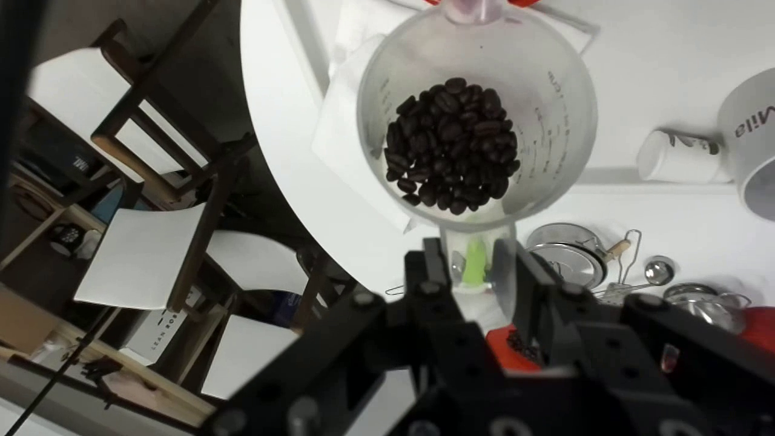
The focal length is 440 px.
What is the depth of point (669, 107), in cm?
39.9
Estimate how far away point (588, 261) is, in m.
0.517
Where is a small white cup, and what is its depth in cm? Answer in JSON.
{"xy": [679, 158], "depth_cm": 39.4}
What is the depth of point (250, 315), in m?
1.829
